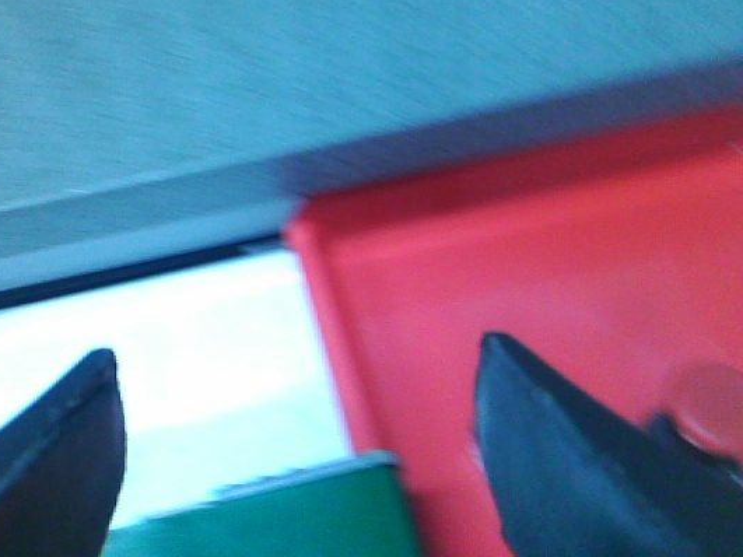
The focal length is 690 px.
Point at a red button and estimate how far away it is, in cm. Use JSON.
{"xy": [704, 406], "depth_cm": 28.0}
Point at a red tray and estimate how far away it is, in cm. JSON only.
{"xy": [595, 249], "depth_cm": 42.2}
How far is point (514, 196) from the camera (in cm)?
44.6
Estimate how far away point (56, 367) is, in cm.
41.7
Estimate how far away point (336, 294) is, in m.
0.408
